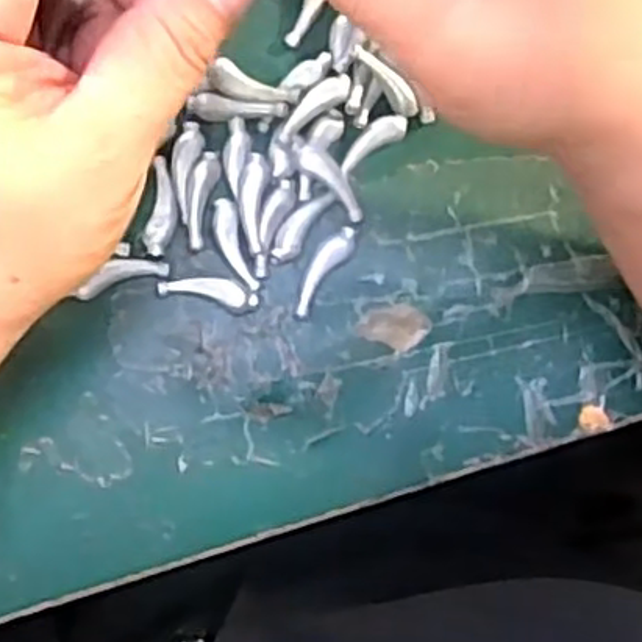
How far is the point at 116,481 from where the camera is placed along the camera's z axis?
28.1 centimetres

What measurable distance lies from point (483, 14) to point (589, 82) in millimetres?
28

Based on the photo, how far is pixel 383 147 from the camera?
0.29 metres

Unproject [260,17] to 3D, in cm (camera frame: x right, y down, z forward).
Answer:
(-2.0, -9.7, 29.6)

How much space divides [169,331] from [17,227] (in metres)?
0.10

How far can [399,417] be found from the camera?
0.955ft

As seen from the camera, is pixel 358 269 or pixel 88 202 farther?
pixel 358 269

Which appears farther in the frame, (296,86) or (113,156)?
(296,86)

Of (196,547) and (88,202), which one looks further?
(196,547)

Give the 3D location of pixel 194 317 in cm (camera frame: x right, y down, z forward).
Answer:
(-3.8, -0.1, 28.5)

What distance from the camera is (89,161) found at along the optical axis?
0.638ft

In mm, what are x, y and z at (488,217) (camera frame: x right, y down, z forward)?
(53, -33, 297)

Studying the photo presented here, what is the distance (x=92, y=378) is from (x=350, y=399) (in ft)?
0.26

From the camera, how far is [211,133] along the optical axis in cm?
28.9

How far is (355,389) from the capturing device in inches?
11.42

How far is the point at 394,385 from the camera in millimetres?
292

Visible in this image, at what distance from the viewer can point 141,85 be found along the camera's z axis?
0.20 meters

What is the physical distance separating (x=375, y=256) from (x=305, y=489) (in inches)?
2.92

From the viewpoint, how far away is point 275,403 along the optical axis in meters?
0.28

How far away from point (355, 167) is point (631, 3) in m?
0.11
